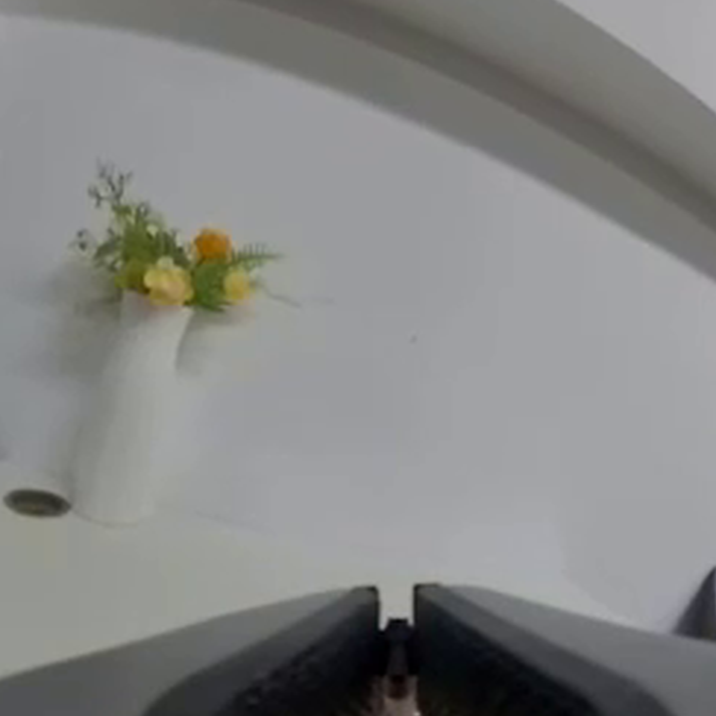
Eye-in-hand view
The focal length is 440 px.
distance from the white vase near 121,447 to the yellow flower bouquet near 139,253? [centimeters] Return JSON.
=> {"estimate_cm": 19.6}
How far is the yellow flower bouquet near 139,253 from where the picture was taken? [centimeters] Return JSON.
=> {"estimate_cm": 39.9}
